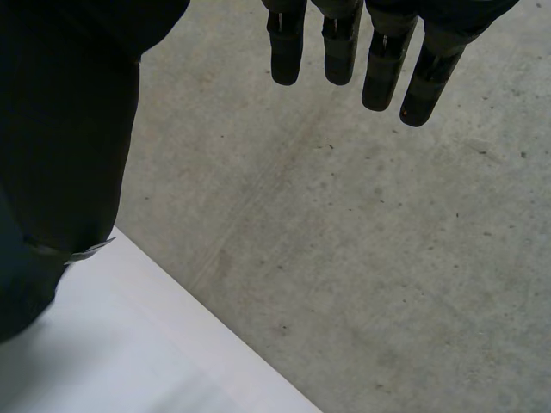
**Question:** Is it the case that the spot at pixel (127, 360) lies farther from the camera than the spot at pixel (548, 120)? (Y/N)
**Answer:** N

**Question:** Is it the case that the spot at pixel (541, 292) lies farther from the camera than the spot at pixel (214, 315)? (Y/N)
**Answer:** N

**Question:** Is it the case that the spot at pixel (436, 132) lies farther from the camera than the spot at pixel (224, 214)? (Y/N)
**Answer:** N

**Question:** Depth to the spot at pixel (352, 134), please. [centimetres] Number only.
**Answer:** 67.5

